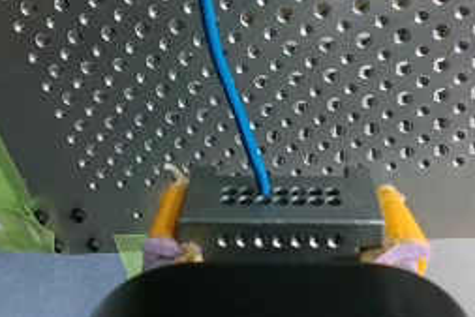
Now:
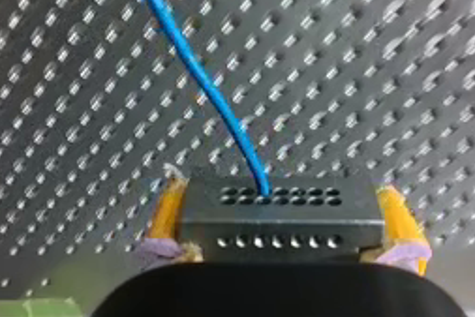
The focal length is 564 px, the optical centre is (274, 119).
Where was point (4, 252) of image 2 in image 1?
[138, 182]
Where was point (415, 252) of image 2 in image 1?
on the gripper
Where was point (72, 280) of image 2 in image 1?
hidden
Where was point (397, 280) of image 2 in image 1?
on the gripper
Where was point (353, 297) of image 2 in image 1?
on the gripper
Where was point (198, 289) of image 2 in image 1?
on the gripper
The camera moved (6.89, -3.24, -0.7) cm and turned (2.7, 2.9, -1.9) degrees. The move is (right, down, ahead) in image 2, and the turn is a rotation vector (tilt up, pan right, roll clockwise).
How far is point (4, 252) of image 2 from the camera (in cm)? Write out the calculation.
In image 1: (138, 182)
Lens distortion: small
Without the rotation = (138, 182) rotated by (-2.7, -2.9, 1.9) degrees = (104, 205)
Disparity in x = 104 - 4 = 100 px
Pixels from centre = 104 - 274 = -170 px
Depth = (focal length · move right - pixels from centre · move ahead) / disparity = (564 · 6.89 - (-170) · (-0.7)) / 100 = (3885.96 - 119) / 100 = 3766.96 / 100 = 37.7 cm
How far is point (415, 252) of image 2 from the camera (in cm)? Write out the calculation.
In image 1: it moves with the camera, so can't triangulate
Depth ≈ 12.0 cm
